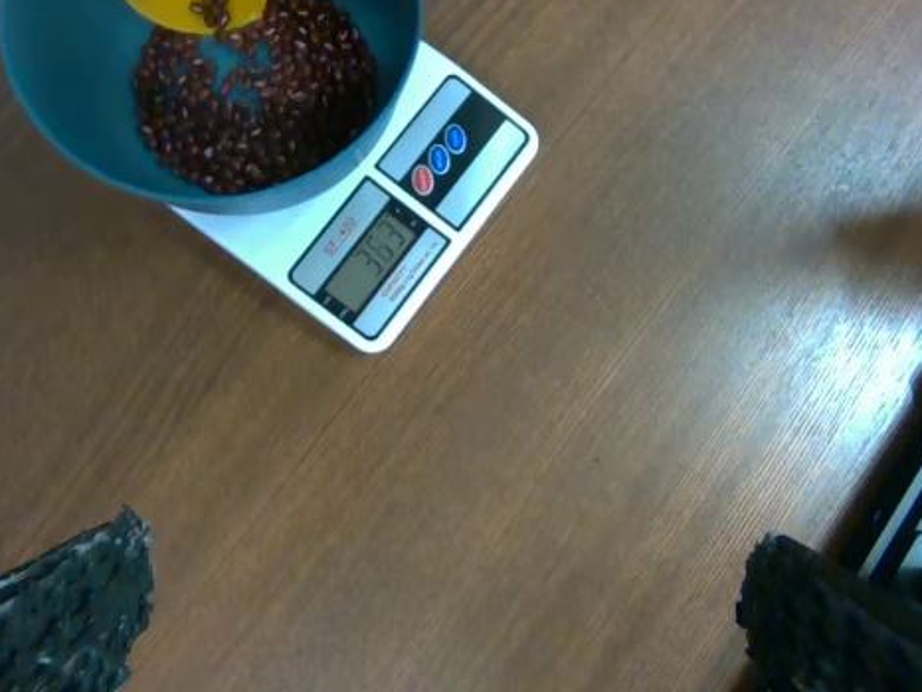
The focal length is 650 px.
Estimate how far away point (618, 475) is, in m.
0.338
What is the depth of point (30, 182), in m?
0.345
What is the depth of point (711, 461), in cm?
34.2
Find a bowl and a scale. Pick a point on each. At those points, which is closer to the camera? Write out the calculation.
Bowl: pixel (72, 28), depth ≈ 28.2 cm
Scale: pixel (359, 250), depth ≈ 32.9 cm
Depths: 28.2 < 32.9
Closer to the camera: bowl
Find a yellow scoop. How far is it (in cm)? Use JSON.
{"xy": [173, 12], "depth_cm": 29.8}
